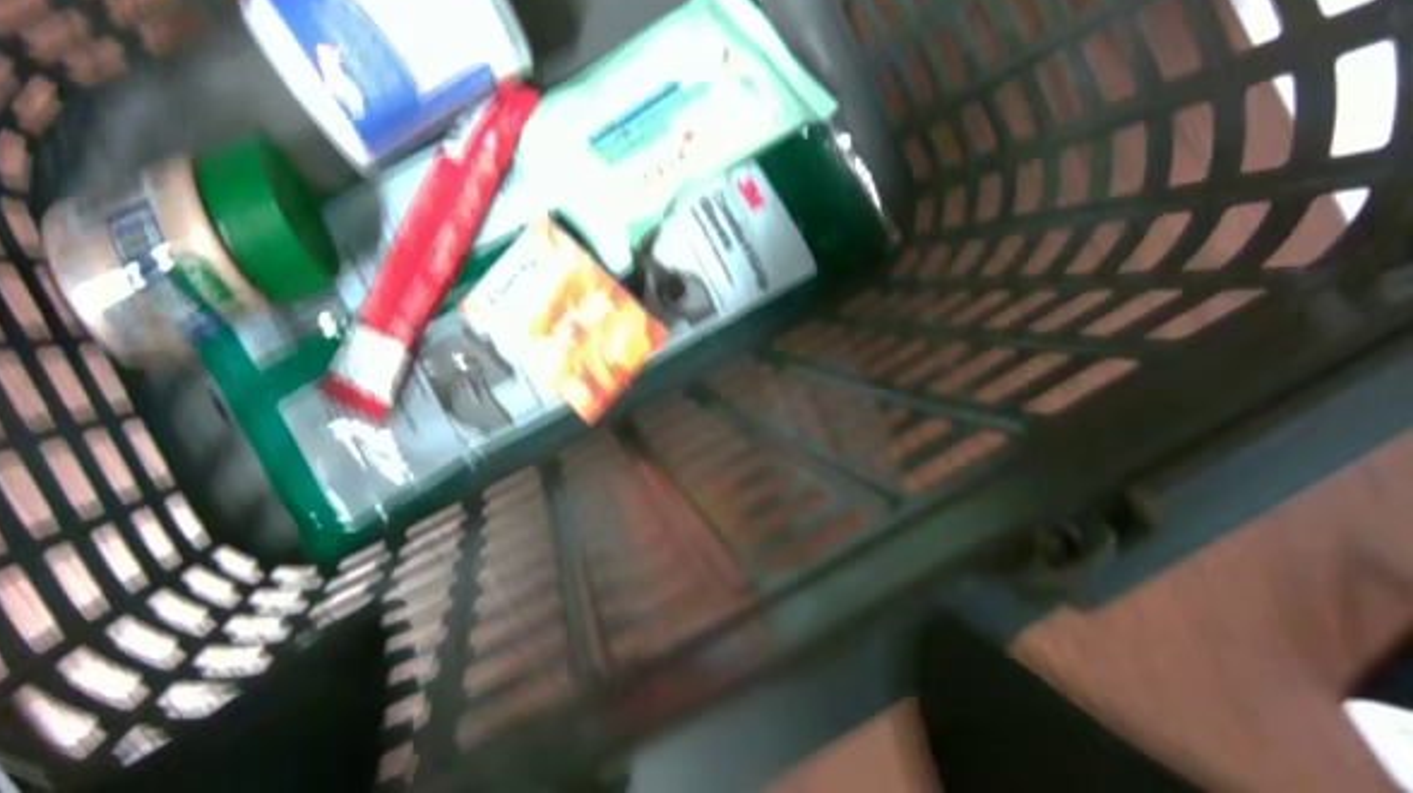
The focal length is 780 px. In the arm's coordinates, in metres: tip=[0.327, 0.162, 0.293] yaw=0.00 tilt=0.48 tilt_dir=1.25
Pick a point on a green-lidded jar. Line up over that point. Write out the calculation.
Green-lidded jar: pixel (191, 231)
Spot straight below the gripper: (551, 435)
Gap right in the image ≈ -0.131 m
Gap up in the image ≈ 0.079 m
Image right, in the arm's axes = (cos(yaw), sin(yaw)) = (cos(0.00), sin(0.00)) = (1.000, 0.000)
Image up, in the arm's axes = (-sin(yaw), cos(yaw)) = (0.000, 1.000)
Move = gap right × image right + gap up × image up = -0.131 × (1.000, 0.000) + 0.079 × (0.000, 1.000) = (-0.131, 0.079) m
Target = tip + move = (0.327, 0.162) + (-0.131, 0.079) = (0.196, 0.241) m
Distance to move = √((-0.131)² + 0.079²) = 0.153 m
Already lined up (within 0.02 m)? 0.153 ≥ 0.02, so no
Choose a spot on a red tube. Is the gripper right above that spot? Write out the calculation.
Red tube: pixel (433, 241)
Spot straight below the gripper: (551, 435)
Gap right in the image ≈ -0.051 m
Gap up in the image ≈ 0.084 m
Image right, in the arm's axes = (cos(yaw), sin(yaw)) = (cos(0.00), sin(0.00)) = (1.000, 0.000)
Image up, in the arm's axes = (-sin(yaw), cos(yaw)) = (0.000, 1.000)
Move = gap right × image right + gap up × image up = -0.051 × (1.000, 0.000) + 0.084 × (0.000, 1.000) = (-0.051, 0.084) m
Target = tip + move = (0.327, 0.162) + (-0.051, 0.084) = (0.276, 0.246) m
Distance to move = √((-0.051)² + 0.084²) = 0.098 m
Lined up (within 0.02 m)? 0.098 ≥ 0.02, so no
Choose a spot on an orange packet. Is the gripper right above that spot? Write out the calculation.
Orange packet: pixel (575, 323)
Spot straight below the gripper: (551, 435)
Gap right in the image ≈ 0.008 m
Gap up in the image ≈ 0.049 m
Image right, in the arm's axes = (cos(yaw), sin(yaw)) = (cos(0.00), sin(0.00)) = (1.000, 0.000)
Image up, in the arm's axes = (-sin(yaw), cos(yaw)) = (0.000, 1.000)
Move = gap right × image right + gap up × image up = 0.008 × (1.000, 0.000) + 0.049 × (0.000, 1.000) = (0.008, 0.049) m
Target = tip + move = (0.327, 0.162) + (0.008, 0.049) = (0.335, 0.211) m
Distance to move = √(0.008² + 0.049²) = 0.050 m
Lined up (within 0.02 m)? 0.050 ≥ 0.02, so no
